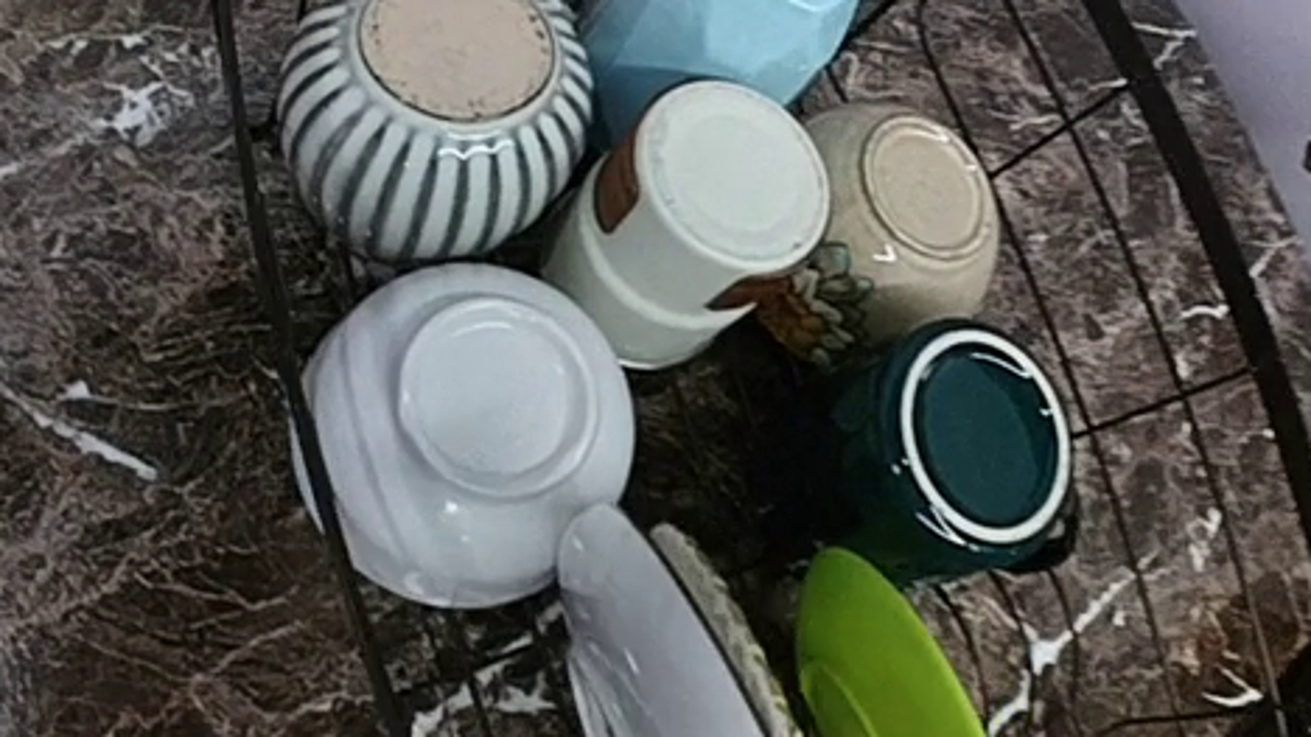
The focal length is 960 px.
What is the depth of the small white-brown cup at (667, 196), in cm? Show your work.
Actual size ~ 5.5 cm
Opposite edges: (619, 145), (747, 282)
Size in pixels = sqrt((747 - 619)**2 + (282 - 145)**2) = 187 px
Distance from the camera = focal length * actual size / size in pixels = 960 * 5.5 / 187 = 28.2 cm
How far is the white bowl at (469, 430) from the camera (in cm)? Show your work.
Actual size ~ 10.1 cm
Opposite edges: (435, 266), (521, 597)
Size in pixels = sqrt((521 - 435)**2 + (597 - 266)**2) = 342 px
Distance from the camera = focal length * actual size / size in pixels = 960 * 10.1 / 342 = 28.4 cm
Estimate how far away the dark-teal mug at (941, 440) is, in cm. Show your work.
Actual size ~ 7.9 cm
Opposite edges: (928, 325), (958, 575)
Size in pixels = sqrt((958 - 928)**2 + (575 - 325)**2) = 252 px
Distance from the camera = focal length * actual size / size in pixels = 960 * 7.9 / 252 = 30.1 cm
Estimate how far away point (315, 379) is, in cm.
26.4
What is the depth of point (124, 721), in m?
0.27
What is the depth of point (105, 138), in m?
0.32
